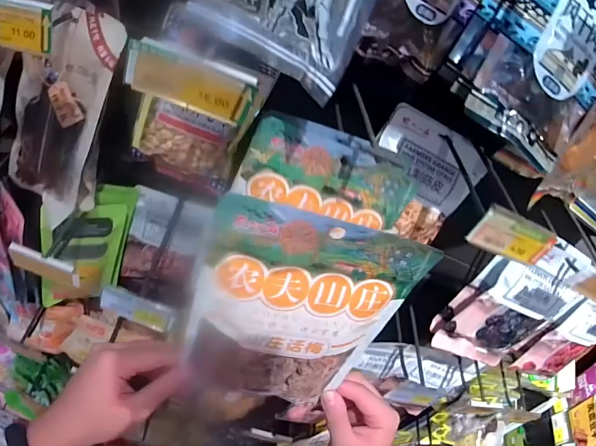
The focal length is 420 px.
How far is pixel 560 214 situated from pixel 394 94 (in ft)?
0.951

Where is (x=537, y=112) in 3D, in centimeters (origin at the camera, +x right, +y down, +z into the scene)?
(23.3, -9.9, 34.1)

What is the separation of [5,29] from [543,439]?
141.7cm

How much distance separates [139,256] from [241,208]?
508 millimetres

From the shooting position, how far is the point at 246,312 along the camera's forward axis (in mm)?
299

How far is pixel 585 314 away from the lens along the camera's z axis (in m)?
0.520

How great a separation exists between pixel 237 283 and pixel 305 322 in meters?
0.064

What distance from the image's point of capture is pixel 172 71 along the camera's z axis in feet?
0.831

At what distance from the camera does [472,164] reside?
53.9cm

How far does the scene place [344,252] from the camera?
0.280 m

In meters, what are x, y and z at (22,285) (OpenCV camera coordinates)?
(-0.422, 0.104, 0.543)

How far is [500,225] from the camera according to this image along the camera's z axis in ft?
1.066

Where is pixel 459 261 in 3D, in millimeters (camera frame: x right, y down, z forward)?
(306, 72, 743)

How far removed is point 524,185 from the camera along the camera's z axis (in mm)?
481

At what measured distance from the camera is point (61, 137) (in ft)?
1.313

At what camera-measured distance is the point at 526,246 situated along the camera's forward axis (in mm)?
342
